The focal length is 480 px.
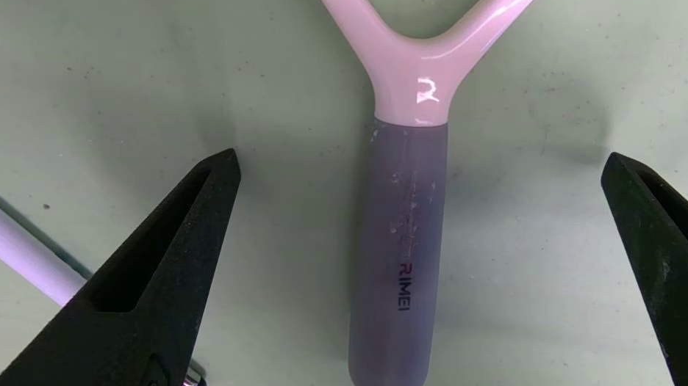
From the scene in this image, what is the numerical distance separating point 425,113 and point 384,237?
36mm

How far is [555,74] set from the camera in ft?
0.393

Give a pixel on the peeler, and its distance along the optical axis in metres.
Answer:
[397,216], 0.128 metres

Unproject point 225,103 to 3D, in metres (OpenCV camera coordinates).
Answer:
(-0.031, -0.024, 0.130)

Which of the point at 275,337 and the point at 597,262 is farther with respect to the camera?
the point at 275,337

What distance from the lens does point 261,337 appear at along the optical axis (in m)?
0.171

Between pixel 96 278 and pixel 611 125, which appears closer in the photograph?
pixel 96 278

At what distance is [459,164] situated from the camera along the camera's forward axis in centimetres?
13.3

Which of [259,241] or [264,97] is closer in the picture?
[264,97]

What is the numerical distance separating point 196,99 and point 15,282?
3.51 inches

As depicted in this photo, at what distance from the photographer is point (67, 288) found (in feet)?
0.509

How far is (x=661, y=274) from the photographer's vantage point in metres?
0.088

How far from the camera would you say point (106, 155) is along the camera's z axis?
0.137 meters

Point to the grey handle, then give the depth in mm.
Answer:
[392,289], 137 mm

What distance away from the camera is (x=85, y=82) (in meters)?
0.127

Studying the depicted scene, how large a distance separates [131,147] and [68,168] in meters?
0.020

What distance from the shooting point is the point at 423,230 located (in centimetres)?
13.0

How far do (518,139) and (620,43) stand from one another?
0.113 feet

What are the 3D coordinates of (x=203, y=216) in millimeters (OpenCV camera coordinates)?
(-28, 5, 99)
